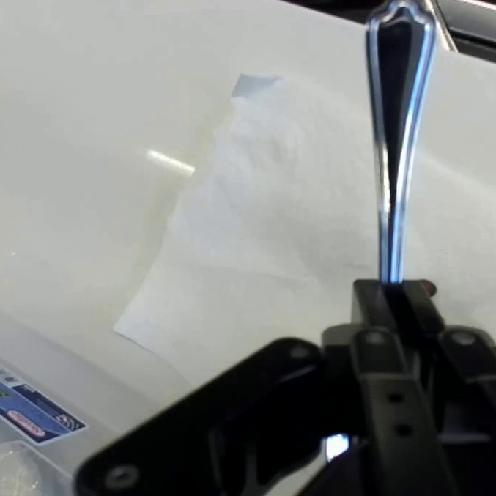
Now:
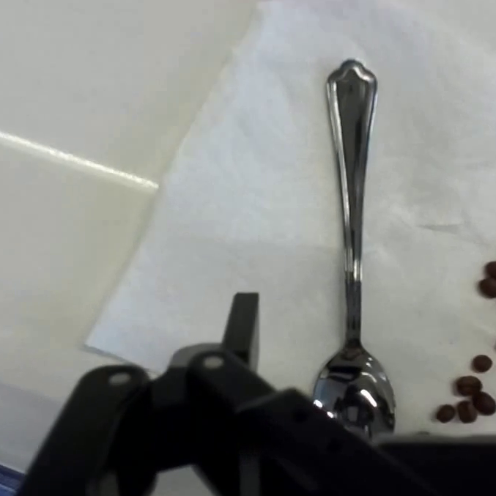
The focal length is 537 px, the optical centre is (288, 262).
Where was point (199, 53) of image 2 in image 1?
[195, 133]
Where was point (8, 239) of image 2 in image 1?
[73, 252]
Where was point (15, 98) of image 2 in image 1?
[83, 159]
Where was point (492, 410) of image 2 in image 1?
hidden
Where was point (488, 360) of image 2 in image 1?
hidden
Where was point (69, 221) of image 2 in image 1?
[109, 243]
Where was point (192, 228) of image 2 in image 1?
[184, 253]
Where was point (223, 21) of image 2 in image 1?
[211, 111]
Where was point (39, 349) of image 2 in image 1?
[85, 329]
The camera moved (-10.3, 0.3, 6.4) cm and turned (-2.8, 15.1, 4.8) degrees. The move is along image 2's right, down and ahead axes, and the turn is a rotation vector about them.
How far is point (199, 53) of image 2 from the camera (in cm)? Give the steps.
Same point in image 1: (195, 133)
Lens distortion: small
Without the rotation = (195, 133) rotated by (2.8, -15.1, -4.8) degrees = (23, 107)
Parallax in x = 23 - 199 = -176 px
Pixels from centre = 23 - 288 = -265 px
Depth = (focal length * move right - pixels from centre * move ahead) / parallax = (537 * (-10.3) - (-265) * 6.4) / (-176) = (-5531.1 - (-1696)) / (-176) = -3835.1 / (-176) = 21.8 cm
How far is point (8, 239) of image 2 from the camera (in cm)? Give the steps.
Same point in image 1: (73, 252)
Lens distortion: small
Without the rotation = (73, 252) rotated by (2.8, -15.1, -4.8) degrees = (-117, 249)
Parallax in x = -117 - 8 = -125 px
Pixels from centre = -117 - 288 = -405 px
Depth = (focal length * move right - pixels from centre * move ahead) / parallax = (537 * (-10.3) - (-405) * 6.4) / (-125) = (-5531.1 - (-2592)) / (-125) = -2939.1 / (-125) = 23.5 cm
